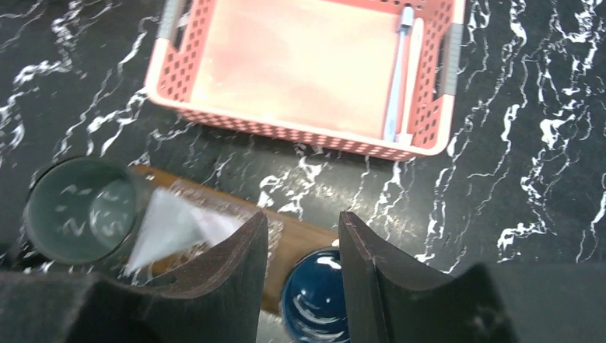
- The basket located at 304,133 is it farther from camera than point 381,178? Yes or no?
- no
- The basket located at 304,133 is how far from point 346,147? No need to be exact. Reply in plain English.
- About 58 mm apart.
- Point 284,38 — depth? No need to be exact. Reply in plain English.
- About 423 mm.
- What distance is there between point 493,106 and point 387,312? No need to be exact. Reply in plain English.
- About 436 mm apart.
